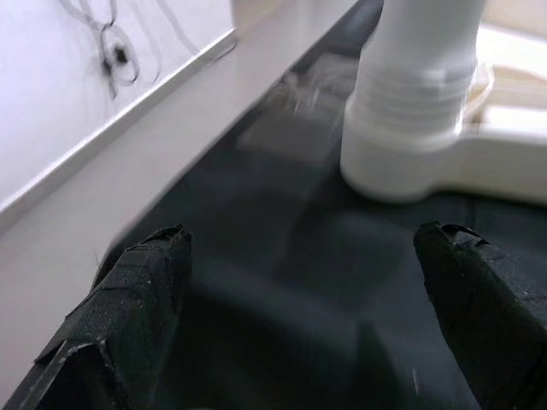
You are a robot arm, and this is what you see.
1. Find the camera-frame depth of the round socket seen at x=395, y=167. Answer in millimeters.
Roughly 160 mm from the viewpoint.
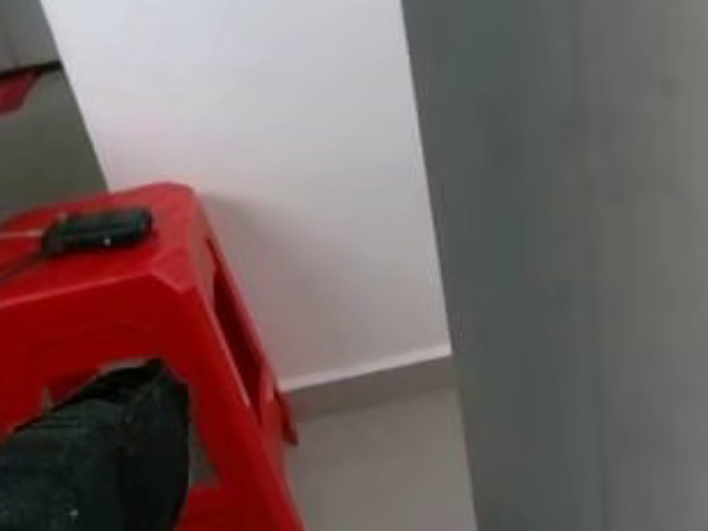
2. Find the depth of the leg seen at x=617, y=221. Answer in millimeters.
Roughly 68 mm from the viewpoint.
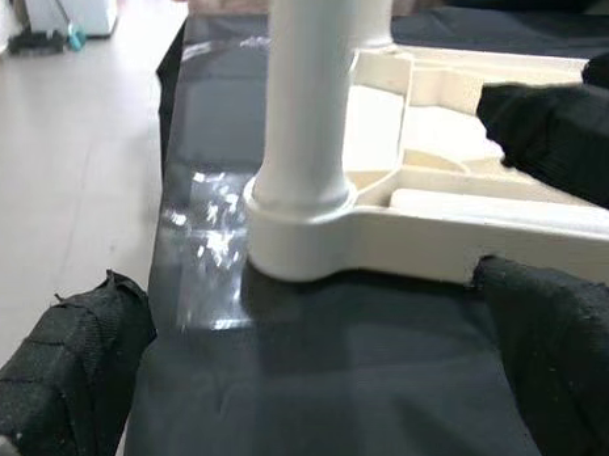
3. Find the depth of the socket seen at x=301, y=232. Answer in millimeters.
Roughly 247 mm from the viewpoint.
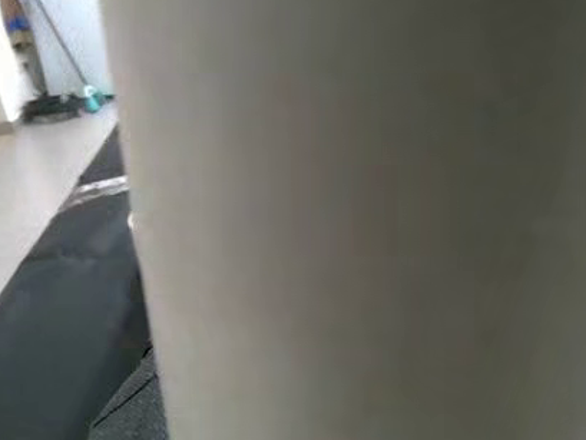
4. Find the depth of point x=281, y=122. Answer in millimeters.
Roughly 42 mm from the viewpoint.
